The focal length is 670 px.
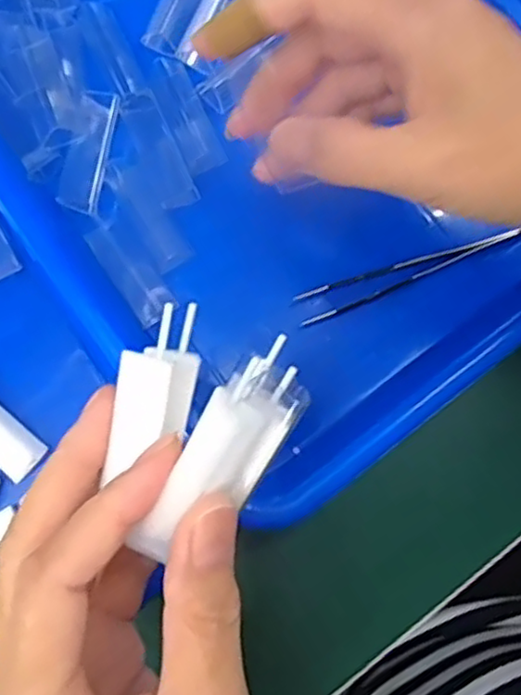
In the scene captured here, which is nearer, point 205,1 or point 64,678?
point 64,678

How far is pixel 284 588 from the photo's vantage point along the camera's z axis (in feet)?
1.178

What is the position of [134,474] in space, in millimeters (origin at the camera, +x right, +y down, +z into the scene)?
(-35, 35, 190)

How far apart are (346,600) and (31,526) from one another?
0.695 ft

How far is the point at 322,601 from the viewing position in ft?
1.190

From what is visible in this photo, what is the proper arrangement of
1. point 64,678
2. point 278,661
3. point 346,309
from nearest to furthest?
point 64,678 < point 346,309 < point 278,661

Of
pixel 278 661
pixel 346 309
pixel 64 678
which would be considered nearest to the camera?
pixel 64 678

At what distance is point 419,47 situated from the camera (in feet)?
0.648

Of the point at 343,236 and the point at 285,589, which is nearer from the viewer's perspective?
the point at 343,236

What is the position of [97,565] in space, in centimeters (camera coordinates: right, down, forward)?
(-4.3, 5.7, 18.3)

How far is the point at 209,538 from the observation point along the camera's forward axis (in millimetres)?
191

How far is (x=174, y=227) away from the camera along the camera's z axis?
0.983 feet

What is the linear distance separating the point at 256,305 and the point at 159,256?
48 mm

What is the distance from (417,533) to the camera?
37.0cm

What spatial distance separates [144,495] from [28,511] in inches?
1.65

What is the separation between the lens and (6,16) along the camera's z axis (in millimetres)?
306

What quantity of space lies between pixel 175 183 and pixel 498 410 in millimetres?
205

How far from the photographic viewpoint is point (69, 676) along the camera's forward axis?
17.9 centimetres

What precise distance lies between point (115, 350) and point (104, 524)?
0.321 feet

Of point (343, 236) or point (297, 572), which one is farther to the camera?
point (297, 572)

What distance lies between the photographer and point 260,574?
1.177 feet

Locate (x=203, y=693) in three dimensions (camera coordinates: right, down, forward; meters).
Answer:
(-0.015, 0.089, 0.184)

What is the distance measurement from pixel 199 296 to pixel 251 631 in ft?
0.566
